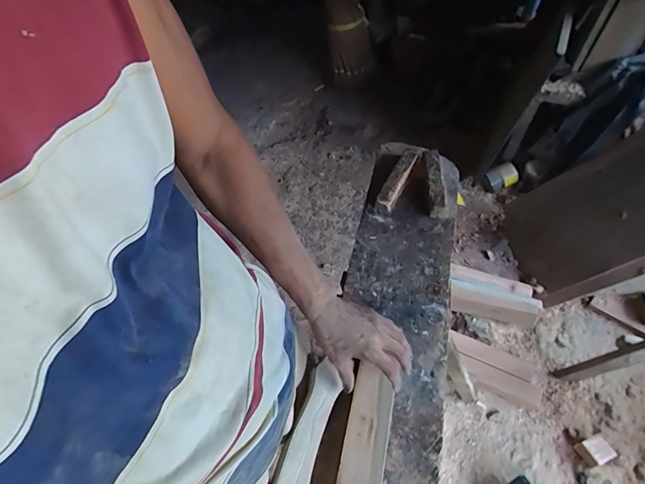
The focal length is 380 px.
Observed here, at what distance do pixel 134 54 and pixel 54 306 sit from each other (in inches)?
5.97

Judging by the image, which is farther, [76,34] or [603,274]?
[603,274]

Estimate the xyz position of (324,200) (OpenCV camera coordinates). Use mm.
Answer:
(10, -189, 1747)

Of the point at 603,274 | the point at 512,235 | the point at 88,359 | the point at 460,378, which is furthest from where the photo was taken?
the point at 512,235

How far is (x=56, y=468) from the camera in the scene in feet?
0.66

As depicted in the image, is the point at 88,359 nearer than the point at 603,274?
Yes

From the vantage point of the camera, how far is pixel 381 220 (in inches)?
34.59

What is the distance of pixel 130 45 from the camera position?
0.22 meters

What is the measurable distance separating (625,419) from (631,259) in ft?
1.68

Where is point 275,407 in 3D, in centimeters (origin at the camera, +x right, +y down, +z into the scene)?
(-5.4, 18.8, 43.3)

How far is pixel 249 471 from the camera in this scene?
414 millimetres

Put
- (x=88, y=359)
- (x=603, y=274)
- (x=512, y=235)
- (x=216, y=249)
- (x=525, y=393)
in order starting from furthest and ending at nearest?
(x=512, y=235) > (x=603, y=274) > (x=525, y=393) > (x=216, y=249) > (x=88, y=359)

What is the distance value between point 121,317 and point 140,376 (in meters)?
0.04

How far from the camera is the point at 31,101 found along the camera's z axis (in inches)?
6.61

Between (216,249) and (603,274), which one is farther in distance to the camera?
(603,274)

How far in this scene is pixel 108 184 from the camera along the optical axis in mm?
221

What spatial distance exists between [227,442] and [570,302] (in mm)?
1507

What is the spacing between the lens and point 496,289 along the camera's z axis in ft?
4.55

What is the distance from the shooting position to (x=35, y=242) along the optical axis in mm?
182

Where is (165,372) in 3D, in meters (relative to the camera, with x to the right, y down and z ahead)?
(-0.105, 0.088, 0.256)

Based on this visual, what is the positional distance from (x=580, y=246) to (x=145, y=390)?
164.2cm

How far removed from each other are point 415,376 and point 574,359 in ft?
3.11

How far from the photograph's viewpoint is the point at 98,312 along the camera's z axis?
0.731 ft
